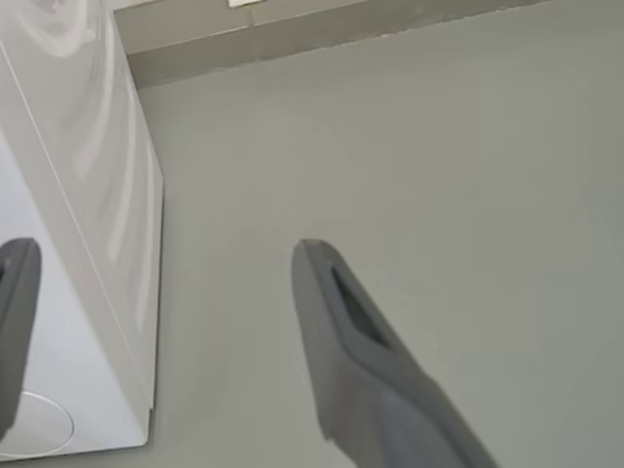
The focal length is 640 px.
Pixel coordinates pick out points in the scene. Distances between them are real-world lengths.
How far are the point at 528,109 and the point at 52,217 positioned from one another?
0.709 m

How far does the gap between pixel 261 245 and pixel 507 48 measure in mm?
542

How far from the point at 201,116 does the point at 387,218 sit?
0.399 metres

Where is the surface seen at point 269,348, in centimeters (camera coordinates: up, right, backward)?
(-11.7, -4.6, -68.3)

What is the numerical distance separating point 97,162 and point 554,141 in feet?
1.923

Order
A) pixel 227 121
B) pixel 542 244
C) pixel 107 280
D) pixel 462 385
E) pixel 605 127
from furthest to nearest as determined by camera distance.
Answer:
1. pixel 227 121
2. pixel 605 127
3. pixel 542 244
4. pixel 462 385
5. pixel 107 280

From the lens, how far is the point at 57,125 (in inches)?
18.41

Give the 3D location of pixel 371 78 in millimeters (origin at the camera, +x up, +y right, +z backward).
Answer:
(254, 96, -1061)

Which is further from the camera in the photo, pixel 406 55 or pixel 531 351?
pixel 406 55

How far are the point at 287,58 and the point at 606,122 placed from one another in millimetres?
509

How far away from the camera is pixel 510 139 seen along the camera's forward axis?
895 millimetres

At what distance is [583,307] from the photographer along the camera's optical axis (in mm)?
683

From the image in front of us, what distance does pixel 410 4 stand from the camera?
115.2cm

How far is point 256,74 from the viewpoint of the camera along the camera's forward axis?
44.39 inches

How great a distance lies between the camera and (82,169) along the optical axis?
0.516m

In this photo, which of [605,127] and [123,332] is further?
[605,127]

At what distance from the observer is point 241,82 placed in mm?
1113

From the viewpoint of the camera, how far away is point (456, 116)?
0.952m

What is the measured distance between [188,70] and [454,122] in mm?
487

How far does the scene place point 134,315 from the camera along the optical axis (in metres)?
0.623

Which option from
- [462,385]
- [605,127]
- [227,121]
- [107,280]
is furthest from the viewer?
[227,121]

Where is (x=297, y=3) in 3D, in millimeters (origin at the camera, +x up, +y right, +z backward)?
(428, -21, -1164)

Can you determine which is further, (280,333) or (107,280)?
(280,333)
